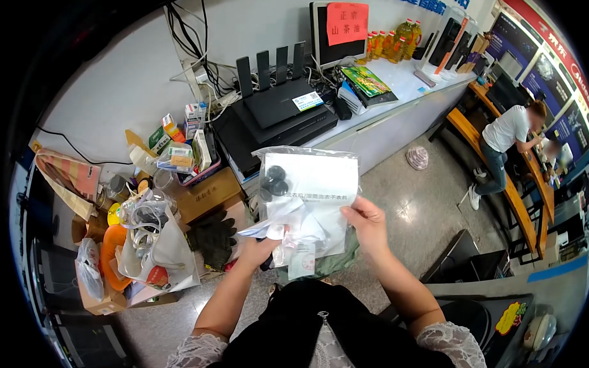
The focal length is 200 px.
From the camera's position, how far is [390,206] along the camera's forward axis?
1448 millimetres

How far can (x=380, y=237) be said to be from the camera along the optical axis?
30.2cm

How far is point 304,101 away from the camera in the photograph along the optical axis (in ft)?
1.92

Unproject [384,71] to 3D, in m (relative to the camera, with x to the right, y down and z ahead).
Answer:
(0.670, -0.872, 1.212)

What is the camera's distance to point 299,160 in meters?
0.30

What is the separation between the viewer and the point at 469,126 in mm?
1246

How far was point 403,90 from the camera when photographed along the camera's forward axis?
1.23 metres

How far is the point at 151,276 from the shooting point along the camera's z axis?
0.37 m

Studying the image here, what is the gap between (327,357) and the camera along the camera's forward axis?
0.17m

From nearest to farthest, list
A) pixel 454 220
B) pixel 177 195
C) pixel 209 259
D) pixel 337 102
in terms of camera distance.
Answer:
pixel 209 259, pixel 177 195, pixel 337 102, pixel 454 220

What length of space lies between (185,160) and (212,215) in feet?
0.69

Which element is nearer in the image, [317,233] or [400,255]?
[317,233]

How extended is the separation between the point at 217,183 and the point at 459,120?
197.1 cm

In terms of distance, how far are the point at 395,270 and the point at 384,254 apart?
0.128 feet

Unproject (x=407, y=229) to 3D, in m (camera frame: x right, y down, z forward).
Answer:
(0.902, 0.363, 1.362)

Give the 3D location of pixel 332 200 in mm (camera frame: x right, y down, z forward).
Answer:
(62, 26, 318)

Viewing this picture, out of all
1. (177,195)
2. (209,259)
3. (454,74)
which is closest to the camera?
(209,259)

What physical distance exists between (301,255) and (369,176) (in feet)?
4.52

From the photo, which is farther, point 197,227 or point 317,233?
point 197,227

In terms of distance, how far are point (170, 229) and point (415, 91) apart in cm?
160.8

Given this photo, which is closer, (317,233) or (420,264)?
(317,233)

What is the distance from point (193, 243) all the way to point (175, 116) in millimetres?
461

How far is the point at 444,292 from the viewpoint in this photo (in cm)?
74.4
